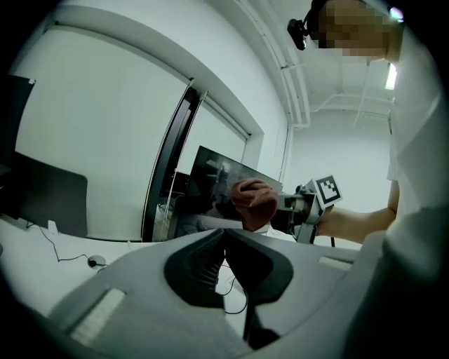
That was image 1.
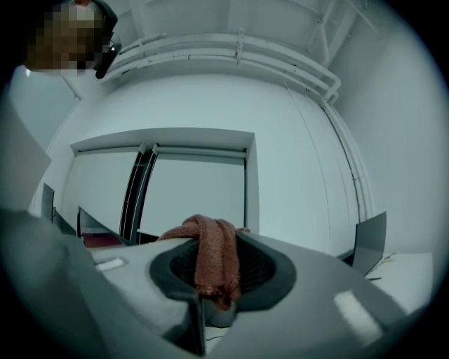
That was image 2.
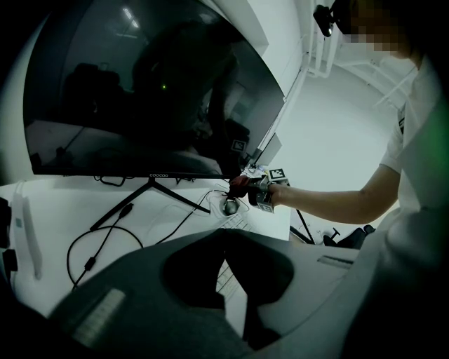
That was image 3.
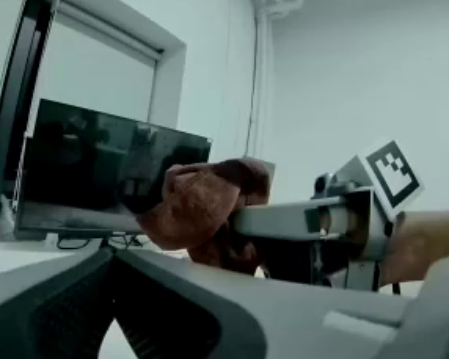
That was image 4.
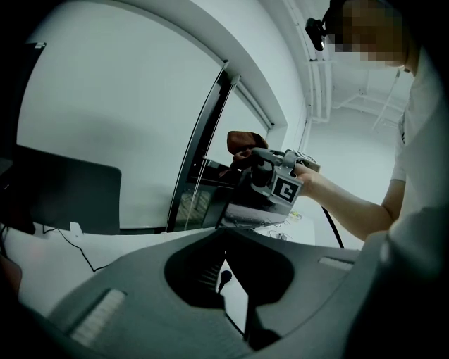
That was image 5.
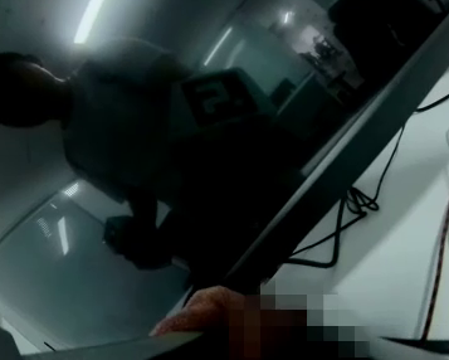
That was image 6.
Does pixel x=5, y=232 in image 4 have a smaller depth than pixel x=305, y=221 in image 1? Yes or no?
no
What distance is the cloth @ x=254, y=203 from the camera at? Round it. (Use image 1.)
~21 cm
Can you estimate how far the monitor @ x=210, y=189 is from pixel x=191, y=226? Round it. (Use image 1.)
~16 cm
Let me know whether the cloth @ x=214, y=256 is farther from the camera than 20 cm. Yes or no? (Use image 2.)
no
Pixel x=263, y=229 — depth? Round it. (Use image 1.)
~65 cm
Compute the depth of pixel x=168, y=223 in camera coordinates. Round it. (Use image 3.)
~25 cm
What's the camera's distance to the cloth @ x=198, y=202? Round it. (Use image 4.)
~20 cm
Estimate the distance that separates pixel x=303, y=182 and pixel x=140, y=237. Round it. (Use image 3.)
~210 cm
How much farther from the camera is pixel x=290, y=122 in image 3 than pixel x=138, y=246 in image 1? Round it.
119 cm
